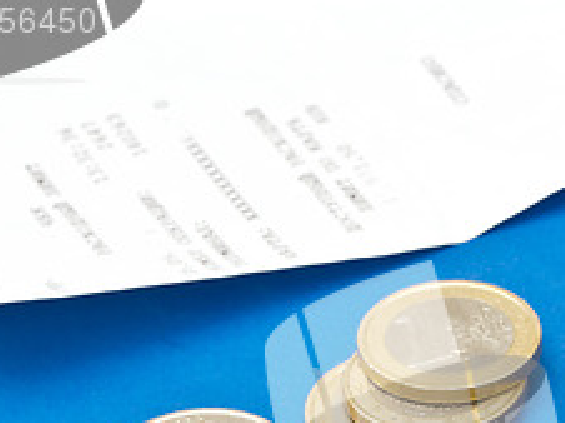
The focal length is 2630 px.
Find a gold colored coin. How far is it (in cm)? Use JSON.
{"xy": [448, 341], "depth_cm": 34.0}
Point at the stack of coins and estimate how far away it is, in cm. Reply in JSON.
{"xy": [426, 379], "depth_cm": 33.4}
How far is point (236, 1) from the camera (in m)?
0.407
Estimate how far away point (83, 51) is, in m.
0.397
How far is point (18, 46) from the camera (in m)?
0.398
